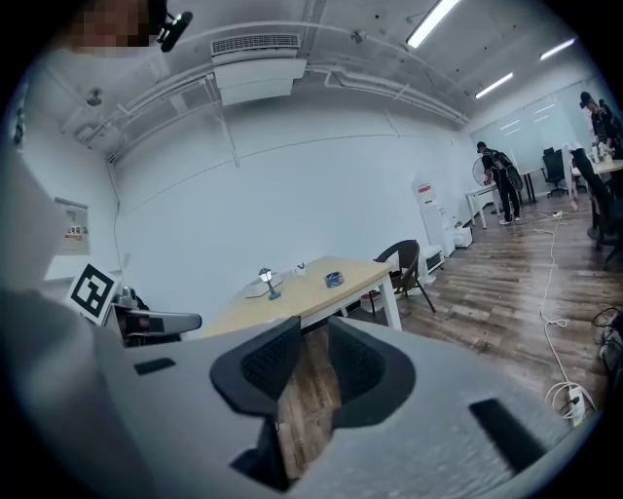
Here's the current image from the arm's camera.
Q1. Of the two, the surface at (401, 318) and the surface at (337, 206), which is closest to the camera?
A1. The surface at (401, 318).

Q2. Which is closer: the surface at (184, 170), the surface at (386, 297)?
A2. The surface at (386, 297).

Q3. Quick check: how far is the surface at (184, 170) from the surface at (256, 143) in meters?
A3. About 0.93 metres.

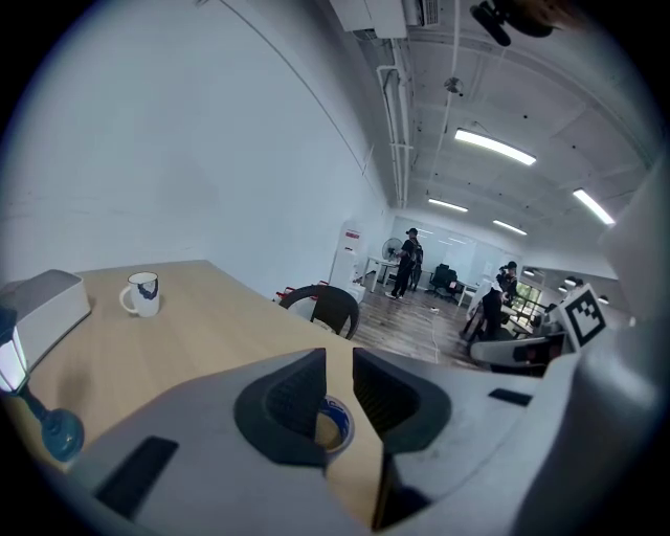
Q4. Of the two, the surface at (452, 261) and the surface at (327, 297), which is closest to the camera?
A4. The surface at (327, 297).

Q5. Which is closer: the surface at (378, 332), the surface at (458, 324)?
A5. The surface at (378, 332).

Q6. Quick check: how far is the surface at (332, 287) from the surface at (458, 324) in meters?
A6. About 3.21 metres.

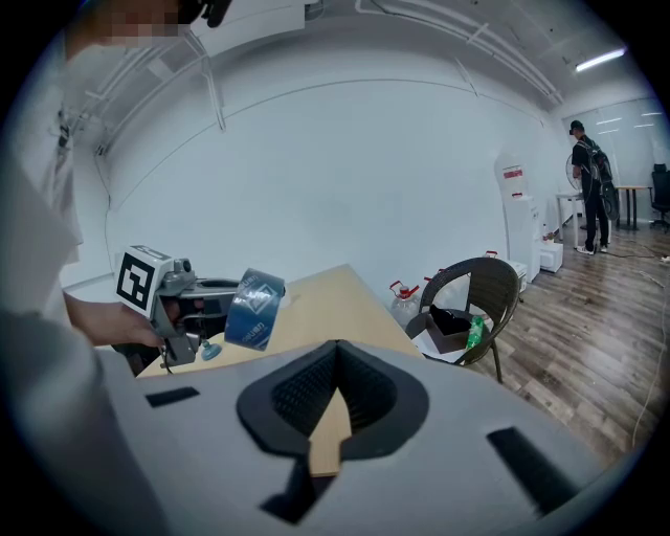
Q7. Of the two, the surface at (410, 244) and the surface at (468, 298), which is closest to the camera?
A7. The surface at (468, 298).

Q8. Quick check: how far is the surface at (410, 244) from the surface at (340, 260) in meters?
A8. About 0.53 metres.

